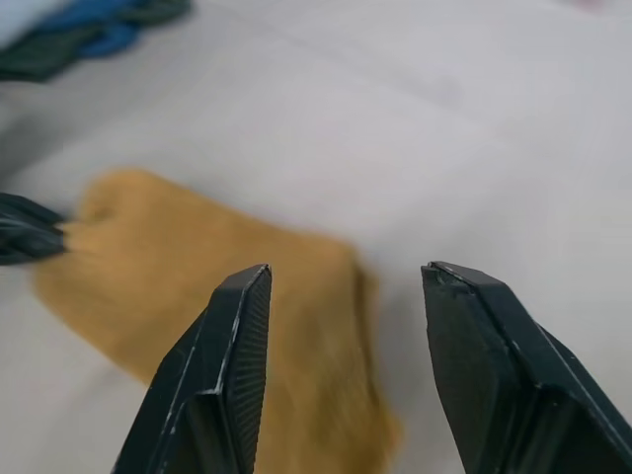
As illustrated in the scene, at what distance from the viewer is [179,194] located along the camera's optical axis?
0.194m

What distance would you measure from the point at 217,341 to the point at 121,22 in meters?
0.326

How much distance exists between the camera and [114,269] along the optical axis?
0.173 metres

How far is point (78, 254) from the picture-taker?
0.178m

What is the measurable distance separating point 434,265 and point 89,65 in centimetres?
31.4

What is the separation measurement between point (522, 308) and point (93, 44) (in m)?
0.344

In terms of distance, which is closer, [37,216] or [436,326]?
[436,326]

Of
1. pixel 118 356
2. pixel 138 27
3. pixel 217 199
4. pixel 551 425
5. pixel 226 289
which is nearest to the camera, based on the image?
pixel 551 425

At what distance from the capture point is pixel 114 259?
6.92 inches

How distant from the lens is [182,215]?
0.608 ft

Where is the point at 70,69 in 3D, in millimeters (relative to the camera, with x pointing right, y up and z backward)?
(-183, 128, -293)

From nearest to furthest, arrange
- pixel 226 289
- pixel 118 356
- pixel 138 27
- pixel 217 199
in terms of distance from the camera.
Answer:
pixel 226 289 < pixel 118 356 < pixel 217 199 < pixel 138 27

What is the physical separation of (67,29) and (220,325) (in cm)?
32.6

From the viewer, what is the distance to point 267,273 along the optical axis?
0.328 feet

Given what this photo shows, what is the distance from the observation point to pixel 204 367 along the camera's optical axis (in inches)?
2.47

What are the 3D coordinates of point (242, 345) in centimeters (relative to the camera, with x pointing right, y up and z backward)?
(-1.2, -1.9, -7.0)

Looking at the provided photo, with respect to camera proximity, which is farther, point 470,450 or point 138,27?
point 138,27

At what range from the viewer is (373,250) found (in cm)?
17.7

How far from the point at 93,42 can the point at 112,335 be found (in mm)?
249

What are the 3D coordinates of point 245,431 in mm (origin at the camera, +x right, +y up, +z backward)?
(-12, -35, -70)

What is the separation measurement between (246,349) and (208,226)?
119 millimetres

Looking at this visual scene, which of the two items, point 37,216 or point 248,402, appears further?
point 37,216

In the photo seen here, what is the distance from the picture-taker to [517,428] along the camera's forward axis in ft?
0.198
